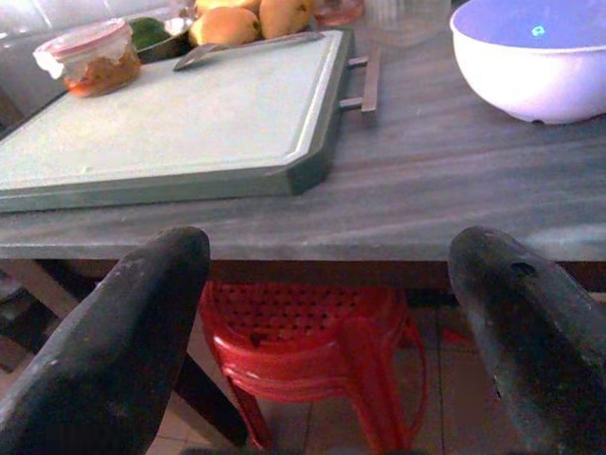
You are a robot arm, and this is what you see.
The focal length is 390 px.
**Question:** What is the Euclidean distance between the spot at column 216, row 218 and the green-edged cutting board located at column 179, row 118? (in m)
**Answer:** 0.144 metres.

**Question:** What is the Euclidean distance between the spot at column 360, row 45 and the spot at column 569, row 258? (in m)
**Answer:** 0.334 metres.

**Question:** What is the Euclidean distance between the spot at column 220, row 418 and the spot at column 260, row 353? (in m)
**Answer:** 0.340 metres.

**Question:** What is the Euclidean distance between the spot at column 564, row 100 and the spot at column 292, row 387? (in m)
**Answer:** 0.413 metres.

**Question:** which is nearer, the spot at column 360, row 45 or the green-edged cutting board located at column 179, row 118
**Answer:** The green-edged cutting board located at column 179, row 118.

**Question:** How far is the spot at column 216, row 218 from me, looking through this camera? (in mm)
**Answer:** 261 millimetres.

